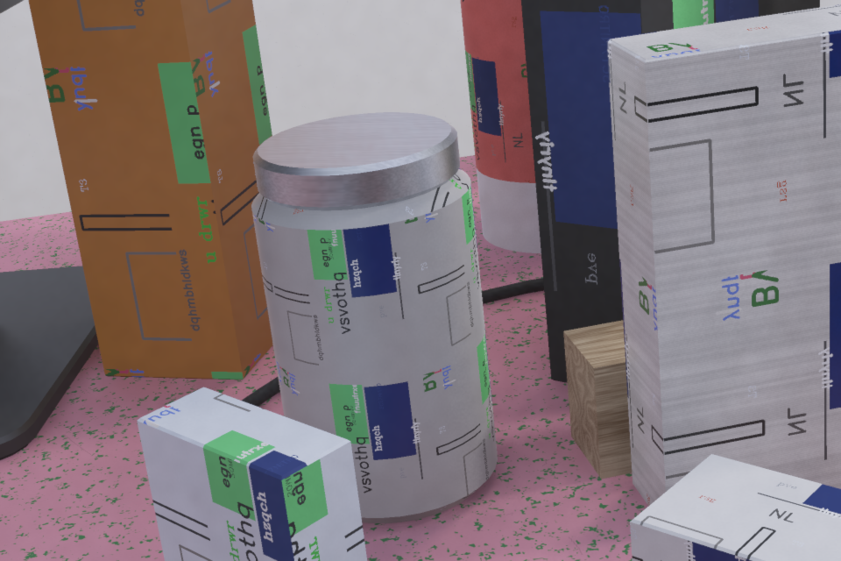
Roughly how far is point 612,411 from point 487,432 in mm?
47

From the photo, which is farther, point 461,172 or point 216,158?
point 216,158

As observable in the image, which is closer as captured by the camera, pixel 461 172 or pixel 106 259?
pixel 461 172

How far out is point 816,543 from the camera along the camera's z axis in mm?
407

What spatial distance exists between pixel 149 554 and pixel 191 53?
0.696 ft

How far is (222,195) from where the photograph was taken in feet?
2.069

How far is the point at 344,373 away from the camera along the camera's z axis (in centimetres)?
49.5

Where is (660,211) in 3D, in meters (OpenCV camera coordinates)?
(0.076, -0.022, 0.452)

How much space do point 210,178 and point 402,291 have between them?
16.6cm

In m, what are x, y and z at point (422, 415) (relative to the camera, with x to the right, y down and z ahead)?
(0.001, 0.048, 0.502)

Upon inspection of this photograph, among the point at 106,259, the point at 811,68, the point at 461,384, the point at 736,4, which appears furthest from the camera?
the point at 106,259

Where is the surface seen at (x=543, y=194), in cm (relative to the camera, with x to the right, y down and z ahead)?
(5.1, -3.6, 58.6)

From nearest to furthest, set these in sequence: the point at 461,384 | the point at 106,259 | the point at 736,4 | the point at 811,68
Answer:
the point at 811,68 < the point at 461,384 < the point at 736,4 < the point at 106,259

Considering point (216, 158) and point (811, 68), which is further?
point (216, 158)

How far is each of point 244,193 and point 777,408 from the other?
277 mm

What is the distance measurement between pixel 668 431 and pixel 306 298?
5.19 inches

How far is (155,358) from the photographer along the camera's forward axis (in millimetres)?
662

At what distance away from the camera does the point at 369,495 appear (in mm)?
511

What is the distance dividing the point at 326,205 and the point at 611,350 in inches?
5.04

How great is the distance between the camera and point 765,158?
17.84 inches

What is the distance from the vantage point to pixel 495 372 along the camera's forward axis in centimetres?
63.2

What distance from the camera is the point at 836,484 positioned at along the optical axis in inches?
19.73

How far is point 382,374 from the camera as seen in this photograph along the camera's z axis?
49.3 centimetres
